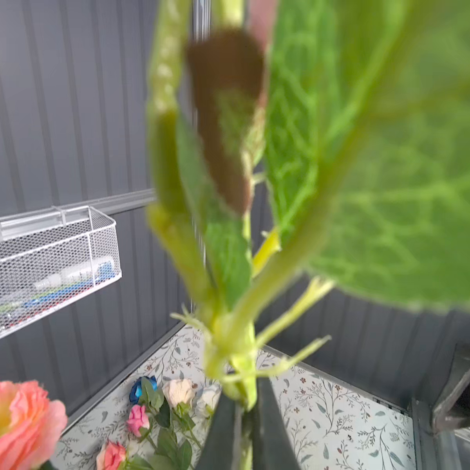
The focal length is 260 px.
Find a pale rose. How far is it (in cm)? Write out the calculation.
Pixel: (178, 389)
Edge pixels: (165, 396), (193, 389)
Size in pixels = √((193 − 165)² + (396 − 389)²) = 29 px
Real size ≈ 6.8 cm
Distance from the camera = focal length × real size ÷ size in pixels = 260 × 6.8 ÷ 29 = 61.0 cm
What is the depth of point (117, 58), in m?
0.55
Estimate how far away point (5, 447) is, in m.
0.12
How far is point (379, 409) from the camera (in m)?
0.69
